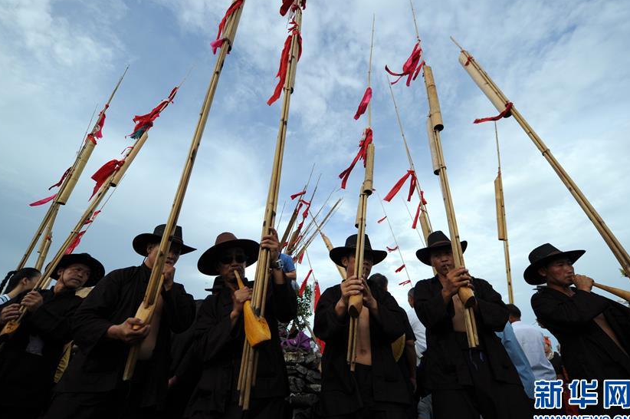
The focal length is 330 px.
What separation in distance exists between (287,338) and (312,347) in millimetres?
586

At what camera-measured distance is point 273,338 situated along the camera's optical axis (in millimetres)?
3153

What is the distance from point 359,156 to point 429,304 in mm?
1835

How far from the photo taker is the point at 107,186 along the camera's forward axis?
155 inches

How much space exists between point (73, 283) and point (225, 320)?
2454 mm

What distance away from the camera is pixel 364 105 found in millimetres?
4246

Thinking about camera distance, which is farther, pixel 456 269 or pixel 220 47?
pixel 220 47

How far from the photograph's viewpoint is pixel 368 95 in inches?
166

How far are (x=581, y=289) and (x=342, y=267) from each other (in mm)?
2619

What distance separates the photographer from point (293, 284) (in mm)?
4433

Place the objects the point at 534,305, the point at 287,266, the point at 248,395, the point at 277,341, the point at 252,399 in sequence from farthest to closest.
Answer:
the point at 287,266
the point at 534,305
the point at 277,341
the point at 252,399
the point at 248,395

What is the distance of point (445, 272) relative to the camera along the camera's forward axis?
3855 mm

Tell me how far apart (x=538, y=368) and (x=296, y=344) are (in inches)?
168

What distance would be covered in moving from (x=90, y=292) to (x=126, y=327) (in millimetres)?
1048

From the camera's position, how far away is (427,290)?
12.3ft

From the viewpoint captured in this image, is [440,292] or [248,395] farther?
[440,292]

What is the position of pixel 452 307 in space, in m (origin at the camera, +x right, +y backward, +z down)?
(1.37, -3.34, 0.98)

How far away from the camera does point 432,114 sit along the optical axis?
3.58 metres

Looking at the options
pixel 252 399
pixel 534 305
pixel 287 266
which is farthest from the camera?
pixel 287 266

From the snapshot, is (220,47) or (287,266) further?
(287,266)

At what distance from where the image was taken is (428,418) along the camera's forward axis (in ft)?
14.3

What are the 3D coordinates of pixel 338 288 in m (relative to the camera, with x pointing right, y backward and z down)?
(0.27, -3.79, 0.90)

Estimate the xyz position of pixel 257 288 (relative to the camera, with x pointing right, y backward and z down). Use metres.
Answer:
(-0.44, -2.58, 0.62)
